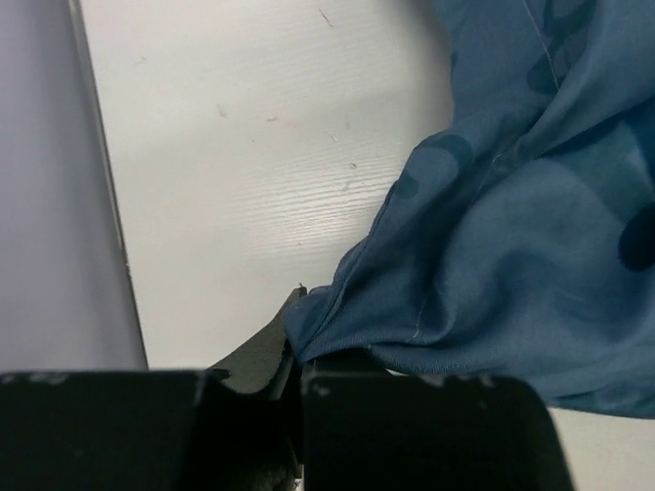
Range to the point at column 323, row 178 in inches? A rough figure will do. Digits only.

12

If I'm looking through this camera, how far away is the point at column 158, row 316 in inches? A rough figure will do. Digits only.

13

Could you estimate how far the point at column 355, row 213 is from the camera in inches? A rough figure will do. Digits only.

12

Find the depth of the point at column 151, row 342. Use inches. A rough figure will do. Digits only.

13

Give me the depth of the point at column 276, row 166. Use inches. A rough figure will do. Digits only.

12

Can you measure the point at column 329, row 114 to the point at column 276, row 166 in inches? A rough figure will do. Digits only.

2

